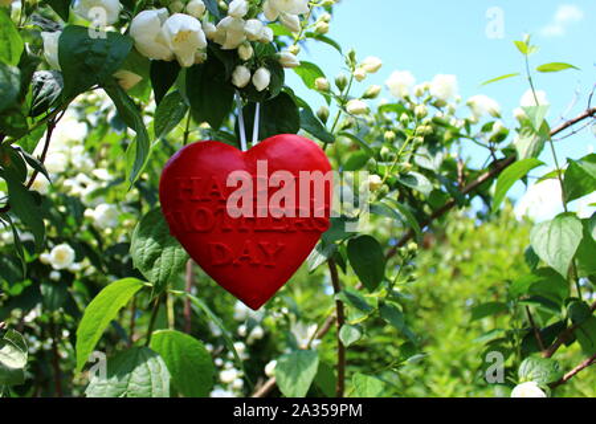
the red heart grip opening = 7.5 cm
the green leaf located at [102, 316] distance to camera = 57.7 cm
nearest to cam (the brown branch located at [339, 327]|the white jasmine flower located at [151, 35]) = the white jasmine flower
